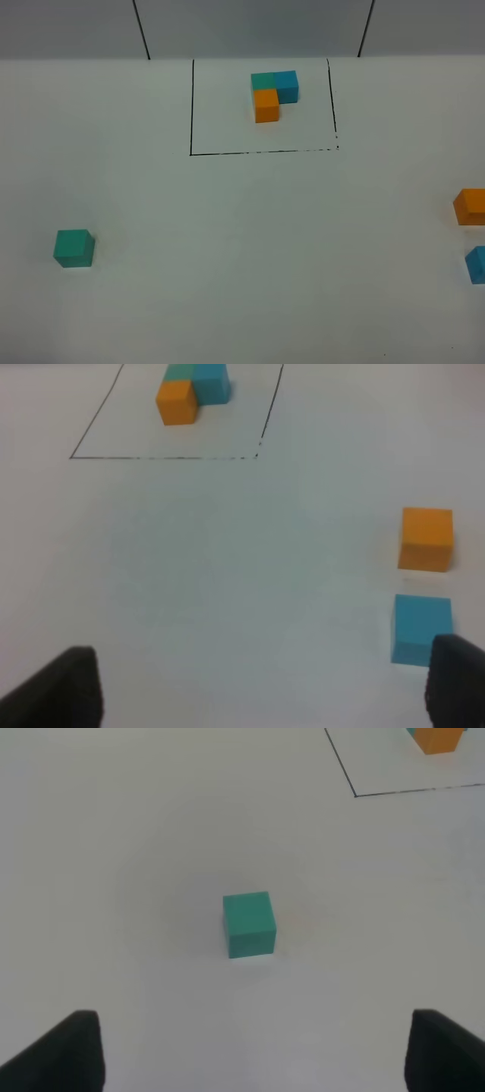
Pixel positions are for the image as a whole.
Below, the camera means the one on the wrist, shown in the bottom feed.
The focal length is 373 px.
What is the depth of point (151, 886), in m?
0.314
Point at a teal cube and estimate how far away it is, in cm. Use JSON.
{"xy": [248, 923], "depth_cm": 25.6}
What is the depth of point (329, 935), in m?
0.292
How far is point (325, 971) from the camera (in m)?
0.275
